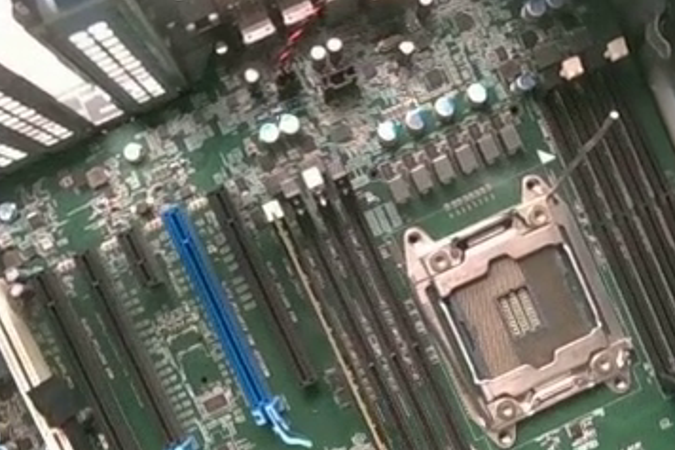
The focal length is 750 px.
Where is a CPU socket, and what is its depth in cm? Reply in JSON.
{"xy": [510, 293], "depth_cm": 32.3}
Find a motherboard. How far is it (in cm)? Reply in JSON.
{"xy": [397, 280], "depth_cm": 32.2}
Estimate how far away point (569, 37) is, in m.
0.322
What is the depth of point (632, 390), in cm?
33.0
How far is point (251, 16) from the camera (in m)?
0.301
